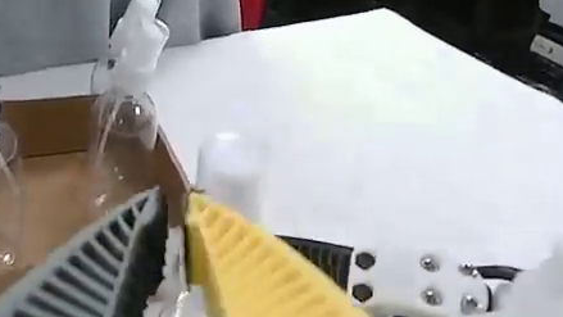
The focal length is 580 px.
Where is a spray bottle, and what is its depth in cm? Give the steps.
Position in the image: (123, 119)
Opposite edges: (92, 112), (157, 119)
Apparent span = sqrt((157 - 92)**2 + (119 - 112)**2) = 65 px
True span ~ 4.0 cm
Depth = focal length * true span / apparent span = 580 * 4.0 / 65 = 35.7 cm
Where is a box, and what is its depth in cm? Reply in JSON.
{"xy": [49, 126], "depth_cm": 42.7}
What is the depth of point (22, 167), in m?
0.424
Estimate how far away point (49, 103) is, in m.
0.417
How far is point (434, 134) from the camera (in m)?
0.535
